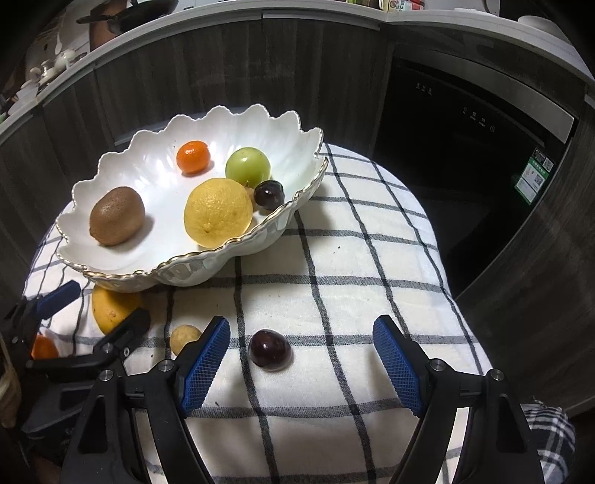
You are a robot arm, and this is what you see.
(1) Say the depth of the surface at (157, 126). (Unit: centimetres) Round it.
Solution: 60 cm
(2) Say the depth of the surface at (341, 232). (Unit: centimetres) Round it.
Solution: 22 cm
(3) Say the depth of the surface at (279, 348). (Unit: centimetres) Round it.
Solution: 13 cm
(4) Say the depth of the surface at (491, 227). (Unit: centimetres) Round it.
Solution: 32 cm
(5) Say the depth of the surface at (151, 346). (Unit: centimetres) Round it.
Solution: 14 cm
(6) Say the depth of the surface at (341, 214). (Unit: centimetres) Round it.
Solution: 23 cm
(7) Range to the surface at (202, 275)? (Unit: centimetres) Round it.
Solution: 13 cm
